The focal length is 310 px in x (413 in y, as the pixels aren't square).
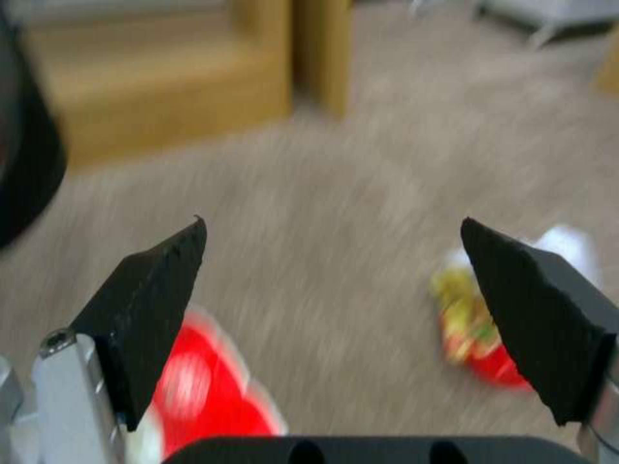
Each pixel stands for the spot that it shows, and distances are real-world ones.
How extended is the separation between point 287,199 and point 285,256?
0.087m

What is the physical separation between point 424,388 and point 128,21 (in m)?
0.753

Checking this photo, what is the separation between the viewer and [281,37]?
1.902 feet

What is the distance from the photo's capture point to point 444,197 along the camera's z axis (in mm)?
468

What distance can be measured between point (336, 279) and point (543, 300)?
0.298m

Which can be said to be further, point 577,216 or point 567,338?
point 577,216

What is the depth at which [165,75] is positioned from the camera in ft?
1.715

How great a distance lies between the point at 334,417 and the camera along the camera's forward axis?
287mm

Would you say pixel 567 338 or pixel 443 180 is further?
pixel 443 180

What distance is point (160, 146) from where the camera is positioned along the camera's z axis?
546 mm

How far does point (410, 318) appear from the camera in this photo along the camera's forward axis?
347mm

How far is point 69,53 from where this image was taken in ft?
1.820

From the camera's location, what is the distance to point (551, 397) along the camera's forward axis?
0.082 metres

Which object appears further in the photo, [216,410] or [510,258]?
[216,410]

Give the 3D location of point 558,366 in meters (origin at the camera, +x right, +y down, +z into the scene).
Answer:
(0.064, 0.026, 0.080)

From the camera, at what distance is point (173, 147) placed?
0.544 m

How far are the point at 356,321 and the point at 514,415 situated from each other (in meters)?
0.159

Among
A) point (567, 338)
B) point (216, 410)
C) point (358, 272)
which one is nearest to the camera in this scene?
point (567, 338)

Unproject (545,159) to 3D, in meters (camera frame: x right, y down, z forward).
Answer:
(0.402, -0.093, 0.528)

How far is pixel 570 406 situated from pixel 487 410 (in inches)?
10.05

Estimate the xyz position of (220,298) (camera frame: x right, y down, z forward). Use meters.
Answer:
(-0.103, 0.058, 0.362)

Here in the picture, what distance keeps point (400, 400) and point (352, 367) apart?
5.0cm

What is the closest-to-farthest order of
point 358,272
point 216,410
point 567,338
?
1. point 567,338
2. point 216,410
3. point 358,272
